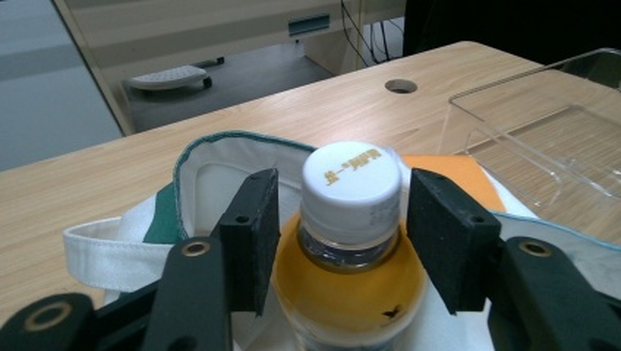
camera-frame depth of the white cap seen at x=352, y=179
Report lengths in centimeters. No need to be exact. 8
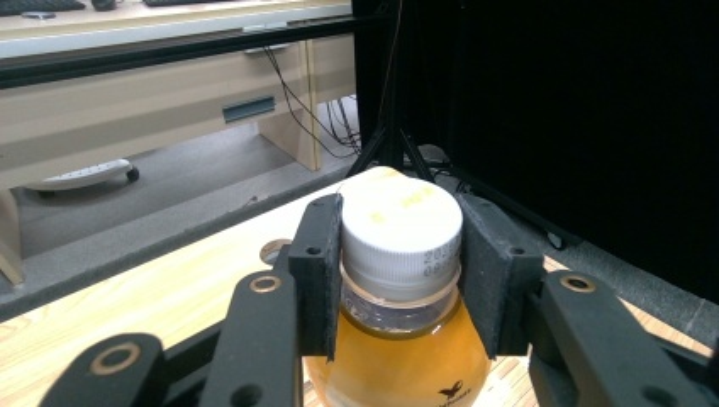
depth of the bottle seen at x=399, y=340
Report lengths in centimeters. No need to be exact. 9
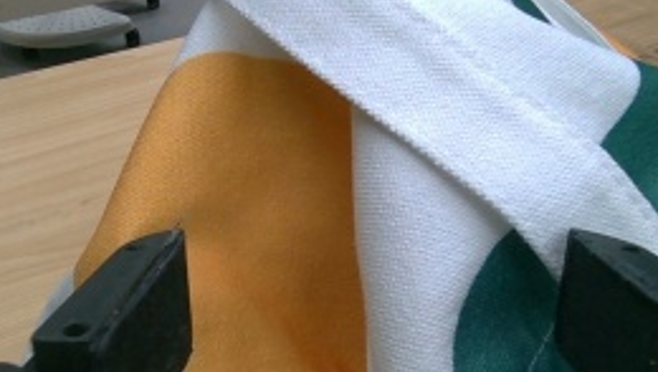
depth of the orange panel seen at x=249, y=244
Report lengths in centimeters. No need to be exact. 15
